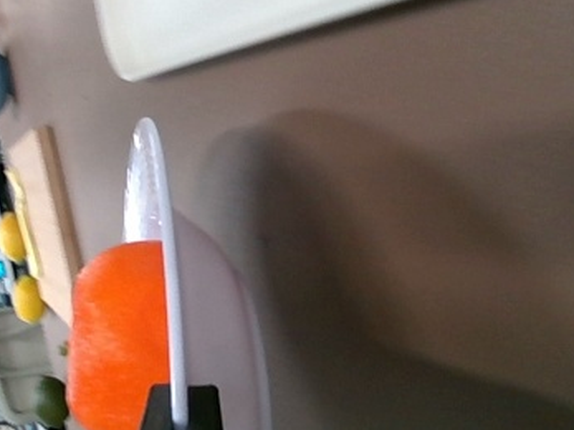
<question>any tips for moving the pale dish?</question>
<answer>Grip the rim firmly and keep it level so nothing tips out.</answer>
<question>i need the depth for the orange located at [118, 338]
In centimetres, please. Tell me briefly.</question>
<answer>Estimated at 19.7 cm.</answer>
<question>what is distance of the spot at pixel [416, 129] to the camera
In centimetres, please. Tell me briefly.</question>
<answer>It's roughly 17.8 cm from the lens.</answer>
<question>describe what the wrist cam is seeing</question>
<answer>A black gripper is at the rim of a pale dish next to a bright orange item on a brownish surface, with a wooden board and yellow fruit-like items off to the left.</answer>
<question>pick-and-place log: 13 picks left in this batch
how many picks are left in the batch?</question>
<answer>13 picks</answer>
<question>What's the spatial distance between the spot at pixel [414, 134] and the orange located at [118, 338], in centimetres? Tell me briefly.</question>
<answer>That's roughly 10.8 cm.</answer>
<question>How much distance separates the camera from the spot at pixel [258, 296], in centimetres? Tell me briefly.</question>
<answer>Depth: 29.3 cm.</answer>
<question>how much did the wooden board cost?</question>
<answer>Can't tell from the photo.</answer>
